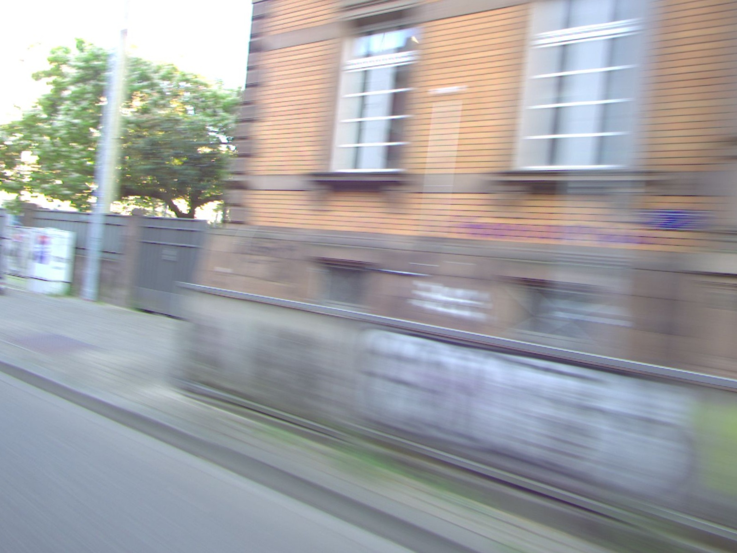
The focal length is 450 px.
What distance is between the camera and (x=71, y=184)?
18.0 metres

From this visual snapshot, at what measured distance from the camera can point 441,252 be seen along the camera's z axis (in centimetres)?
602

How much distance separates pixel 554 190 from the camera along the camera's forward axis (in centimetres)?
545

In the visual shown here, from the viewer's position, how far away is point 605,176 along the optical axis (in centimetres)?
273

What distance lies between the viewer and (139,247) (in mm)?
9434

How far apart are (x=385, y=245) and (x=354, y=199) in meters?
0.96

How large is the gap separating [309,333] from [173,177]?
958 centimetres

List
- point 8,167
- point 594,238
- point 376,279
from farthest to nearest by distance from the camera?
point 8,167 → point 376,279 → point 594,238

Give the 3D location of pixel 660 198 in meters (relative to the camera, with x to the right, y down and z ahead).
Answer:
(3.23, -0.83, 4.85)

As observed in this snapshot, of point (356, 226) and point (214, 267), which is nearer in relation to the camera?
point (356, 226)

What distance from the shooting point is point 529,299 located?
5.39 m

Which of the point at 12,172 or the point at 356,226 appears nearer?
the point at 356,226

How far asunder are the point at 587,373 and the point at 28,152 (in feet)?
67.0

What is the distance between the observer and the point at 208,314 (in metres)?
4.42

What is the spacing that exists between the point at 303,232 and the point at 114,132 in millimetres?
6718

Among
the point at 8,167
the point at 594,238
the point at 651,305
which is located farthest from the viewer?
the point at 8,167

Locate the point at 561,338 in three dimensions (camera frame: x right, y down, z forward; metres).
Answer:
(2.32, 0.72, 5.30)

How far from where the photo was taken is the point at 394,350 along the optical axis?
3352mm

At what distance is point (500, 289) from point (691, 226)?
2103 mm

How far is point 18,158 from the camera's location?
62.9 ft

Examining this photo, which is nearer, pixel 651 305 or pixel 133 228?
pixel 651 305

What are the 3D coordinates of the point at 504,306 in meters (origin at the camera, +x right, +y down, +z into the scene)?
(1.65, 0.35, 5.40)

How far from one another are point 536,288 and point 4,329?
7.64 m
